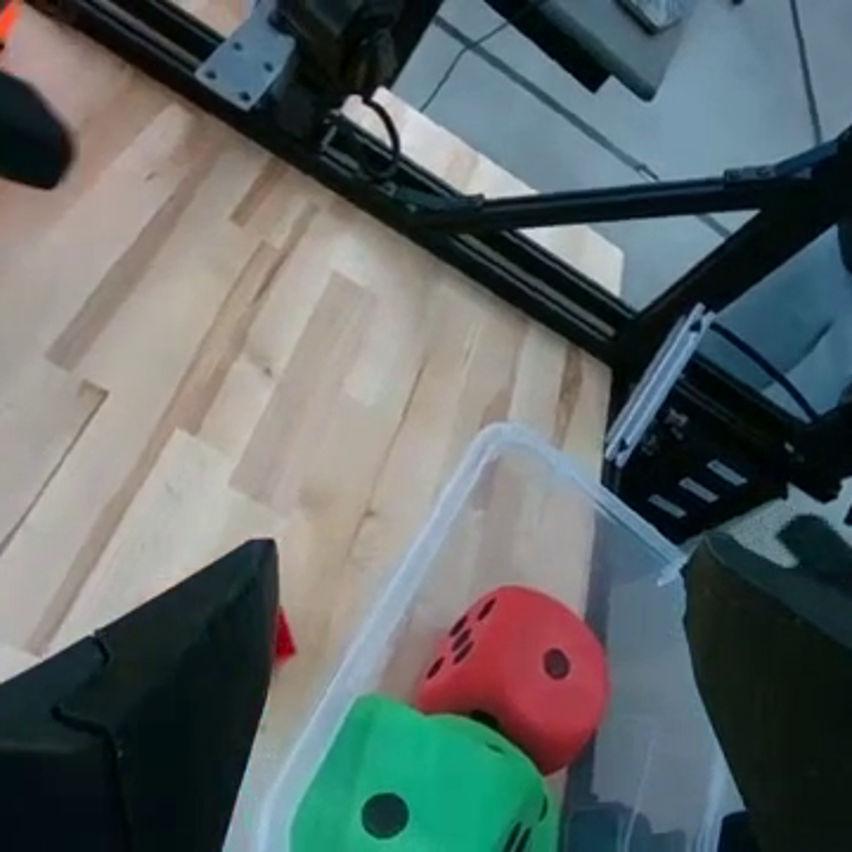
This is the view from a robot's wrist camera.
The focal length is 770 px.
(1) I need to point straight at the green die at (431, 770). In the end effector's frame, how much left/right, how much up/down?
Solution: You'd move 2 mm left and 169 mm down.
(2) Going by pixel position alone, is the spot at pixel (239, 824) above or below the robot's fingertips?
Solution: In the photo, the spot at pixel (239, 824) is below the robot's fingertips.
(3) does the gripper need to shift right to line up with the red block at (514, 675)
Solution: Yep.
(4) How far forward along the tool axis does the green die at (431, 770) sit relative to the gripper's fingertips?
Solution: 138 mm.
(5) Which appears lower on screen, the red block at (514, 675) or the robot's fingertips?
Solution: In the image, the red block at (514, 675) appears lower than the robot's fingertips.
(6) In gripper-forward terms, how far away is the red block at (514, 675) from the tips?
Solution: Estimated 244 mm.
